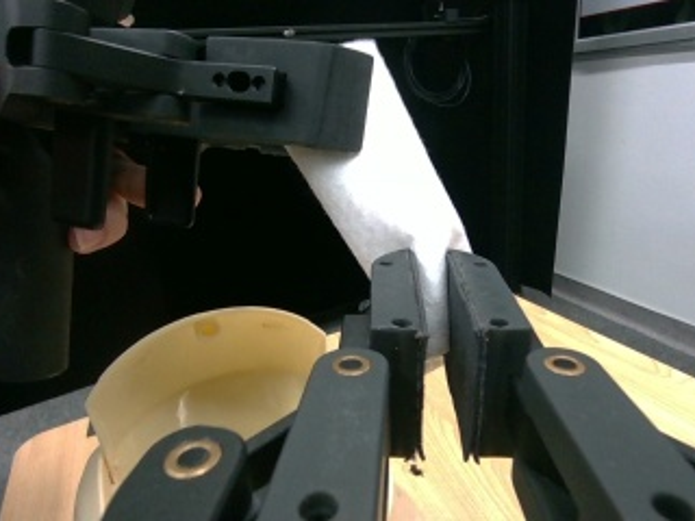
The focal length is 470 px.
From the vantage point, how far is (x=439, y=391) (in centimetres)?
47.8

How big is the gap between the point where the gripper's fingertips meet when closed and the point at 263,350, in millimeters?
125

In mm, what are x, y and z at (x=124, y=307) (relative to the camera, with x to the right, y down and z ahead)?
(-609, 129, 1356)

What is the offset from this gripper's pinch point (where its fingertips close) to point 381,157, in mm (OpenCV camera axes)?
(-10, -31, 2)

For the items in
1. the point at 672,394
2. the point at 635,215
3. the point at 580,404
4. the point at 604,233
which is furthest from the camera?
the point at 604,233

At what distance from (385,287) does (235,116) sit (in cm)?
6.2

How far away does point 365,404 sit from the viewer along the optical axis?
6.0 cm

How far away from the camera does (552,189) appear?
152.9 cm

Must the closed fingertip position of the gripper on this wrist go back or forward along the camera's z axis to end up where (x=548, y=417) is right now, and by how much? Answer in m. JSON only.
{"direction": "back", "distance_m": 0.051}

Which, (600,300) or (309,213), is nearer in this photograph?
(309,213)

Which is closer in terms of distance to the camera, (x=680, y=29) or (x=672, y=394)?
(x=672, y=394)

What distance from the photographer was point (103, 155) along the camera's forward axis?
14.5cm

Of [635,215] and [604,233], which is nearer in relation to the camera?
[635,215]

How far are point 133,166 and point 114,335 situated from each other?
51.99 inches

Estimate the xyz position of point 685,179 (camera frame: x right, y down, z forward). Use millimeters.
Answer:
(1006, -243, 1315)

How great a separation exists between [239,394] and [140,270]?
1.232m

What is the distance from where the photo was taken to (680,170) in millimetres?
1322

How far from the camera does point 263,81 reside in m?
0.114

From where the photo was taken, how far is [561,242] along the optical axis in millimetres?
1813

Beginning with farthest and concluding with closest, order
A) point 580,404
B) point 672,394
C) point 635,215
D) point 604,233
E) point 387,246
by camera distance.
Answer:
point 604,233
point 635,215
point 672,394
point 387,246
point 580,404

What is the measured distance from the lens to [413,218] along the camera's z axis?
104mm

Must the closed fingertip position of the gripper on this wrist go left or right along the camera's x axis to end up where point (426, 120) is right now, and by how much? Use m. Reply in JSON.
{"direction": "right", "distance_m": 0.237}

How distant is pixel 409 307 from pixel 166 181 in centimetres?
14.0

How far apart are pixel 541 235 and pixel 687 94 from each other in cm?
59.0

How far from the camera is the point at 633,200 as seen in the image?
1490mm

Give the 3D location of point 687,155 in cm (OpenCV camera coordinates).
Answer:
(99.8, -31.0, 129.5)

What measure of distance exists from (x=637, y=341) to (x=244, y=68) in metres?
1.732
